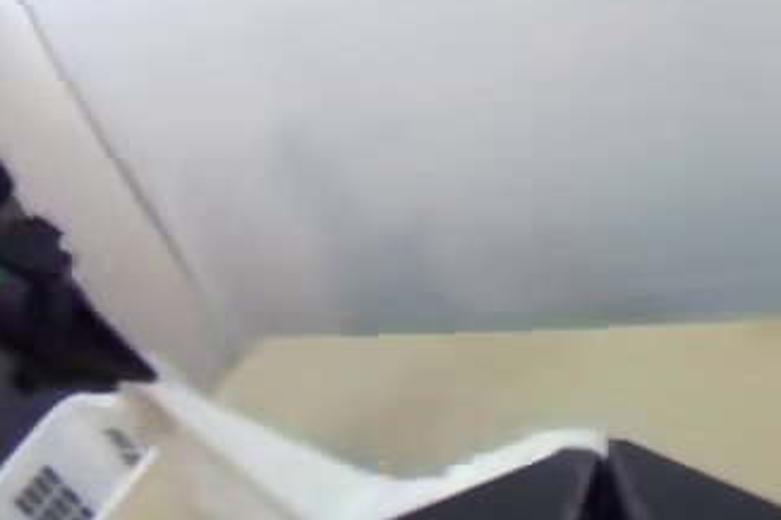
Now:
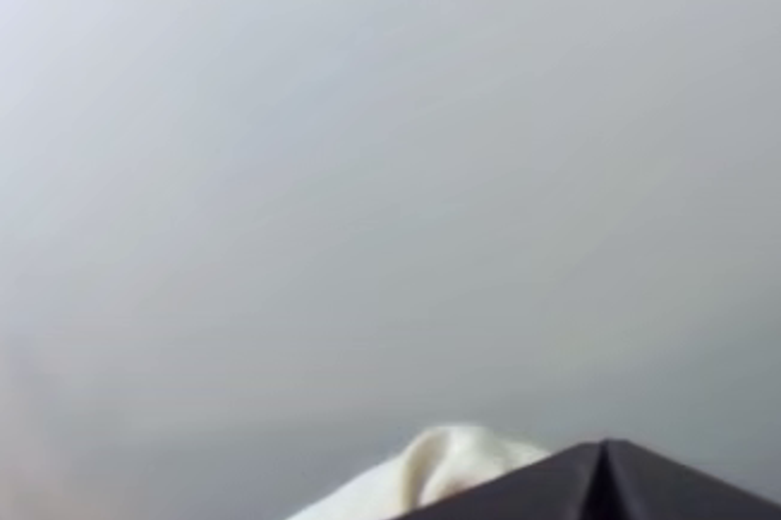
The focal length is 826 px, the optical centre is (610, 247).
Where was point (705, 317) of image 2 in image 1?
out of view
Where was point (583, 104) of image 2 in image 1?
out of view
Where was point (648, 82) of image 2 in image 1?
out of view
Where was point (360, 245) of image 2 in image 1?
out of view
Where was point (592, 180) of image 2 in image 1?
out of view
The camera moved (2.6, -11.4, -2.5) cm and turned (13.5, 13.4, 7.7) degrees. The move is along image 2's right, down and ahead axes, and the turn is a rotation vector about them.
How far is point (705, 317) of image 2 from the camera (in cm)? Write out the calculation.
Match in image 1: out of view, so can't triangulate
Estimated depth ≈ 56.0 cm
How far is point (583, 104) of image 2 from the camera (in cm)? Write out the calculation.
Match in image 1: out of view, so can't triangulate
Estimated depth ≈ 50.2 cm
